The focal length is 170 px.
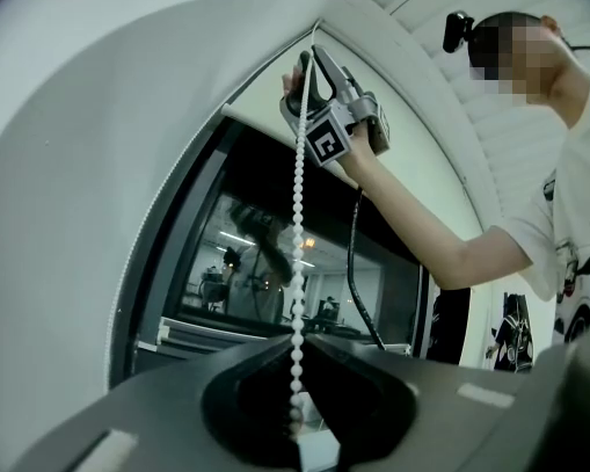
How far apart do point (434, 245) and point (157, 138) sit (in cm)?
49.6

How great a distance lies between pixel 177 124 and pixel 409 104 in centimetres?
126.7

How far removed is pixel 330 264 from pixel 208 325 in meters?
0.278

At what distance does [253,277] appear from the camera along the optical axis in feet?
0.987

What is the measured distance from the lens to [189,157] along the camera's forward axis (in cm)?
26.2

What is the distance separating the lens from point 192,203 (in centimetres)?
24.8

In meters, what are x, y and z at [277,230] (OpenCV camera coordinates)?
(-0.035, -0.012, 0.346)

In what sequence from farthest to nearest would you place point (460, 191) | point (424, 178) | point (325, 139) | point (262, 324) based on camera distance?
point (460, 191)
point (424, 178)
point (262, 324)
point (325, 139)

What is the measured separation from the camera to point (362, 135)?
0.226 meters

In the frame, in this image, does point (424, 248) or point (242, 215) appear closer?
point (424, 248)

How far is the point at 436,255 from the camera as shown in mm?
223

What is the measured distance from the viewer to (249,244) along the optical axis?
1.029 ft

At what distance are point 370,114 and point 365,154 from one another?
0.186 ft

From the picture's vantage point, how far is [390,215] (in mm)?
246

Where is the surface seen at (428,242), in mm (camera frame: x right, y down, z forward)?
(202, 8, 225)

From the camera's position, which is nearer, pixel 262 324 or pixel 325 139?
pixel 325 139

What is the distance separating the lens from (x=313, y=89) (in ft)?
0.773
